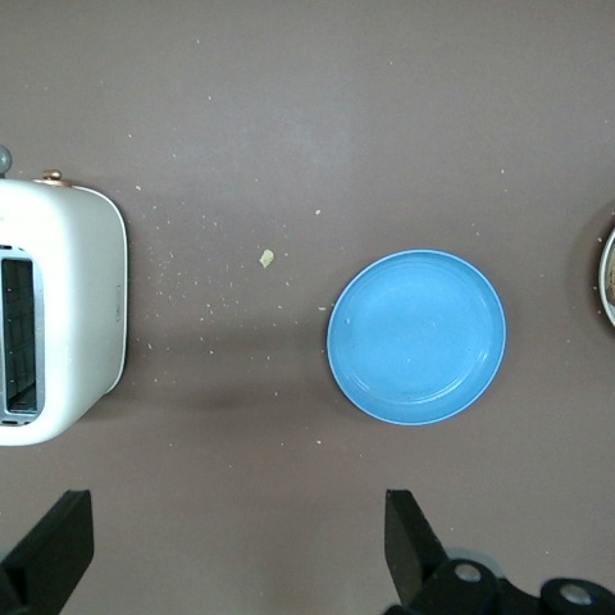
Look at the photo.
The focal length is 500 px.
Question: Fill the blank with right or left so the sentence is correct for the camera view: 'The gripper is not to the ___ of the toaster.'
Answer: Left.

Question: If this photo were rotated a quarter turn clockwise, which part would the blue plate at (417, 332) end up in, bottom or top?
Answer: Bottom.

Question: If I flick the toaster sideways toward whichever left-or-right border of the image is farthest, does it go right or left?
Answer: Right.

